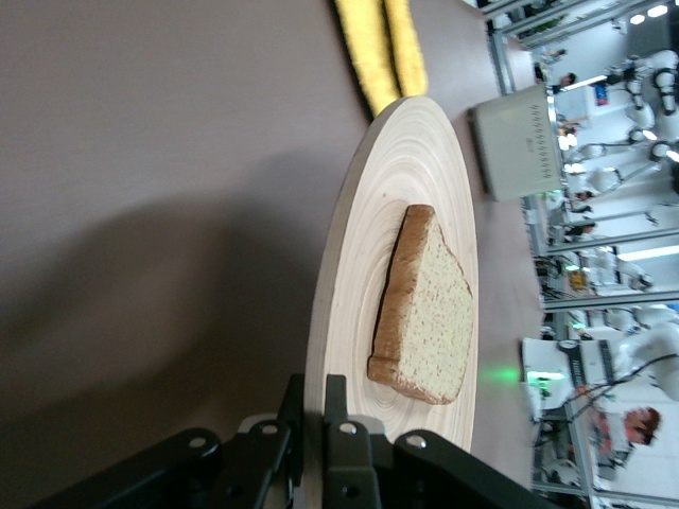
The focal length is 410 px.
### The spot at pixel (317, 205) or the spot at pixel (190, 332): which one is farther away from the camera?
the spot at pixel (317, 205)

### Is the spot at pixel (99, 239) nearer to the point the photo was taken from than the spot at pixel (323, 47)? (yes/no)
yes

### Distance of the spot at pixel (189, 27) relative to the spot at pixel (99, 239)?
around 16 cm

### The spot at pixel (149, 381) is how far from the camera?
around 20 cm

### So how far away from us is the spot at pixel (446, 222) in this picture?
around 30 cm

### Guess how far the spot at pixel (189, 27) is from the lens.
around 26 cm

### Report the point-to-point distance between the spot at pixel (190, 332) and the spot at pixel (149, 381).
around 3 cm

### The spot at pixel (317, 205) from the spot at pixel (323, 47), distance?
around 18 cm

